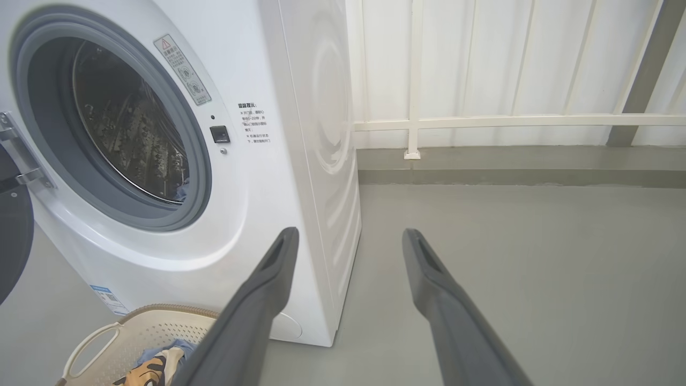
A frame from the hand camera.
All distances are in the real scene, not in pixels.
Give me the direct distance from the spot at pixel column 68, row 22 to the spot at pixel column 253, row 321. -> 47.1 centimetres
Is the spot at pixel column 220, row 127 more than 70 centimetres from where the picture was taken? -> no
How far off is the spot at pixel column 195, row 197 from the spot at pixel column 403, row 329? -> 49.8 centimetres
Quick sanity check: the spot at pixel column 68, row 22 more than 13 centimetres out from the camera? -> yes
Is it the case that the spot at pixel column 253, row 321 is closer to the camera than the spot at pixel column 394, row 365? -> yes
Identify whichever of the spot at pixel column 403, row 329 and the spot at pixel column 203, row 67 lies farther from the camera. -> the spot at pixel column 403, row 329
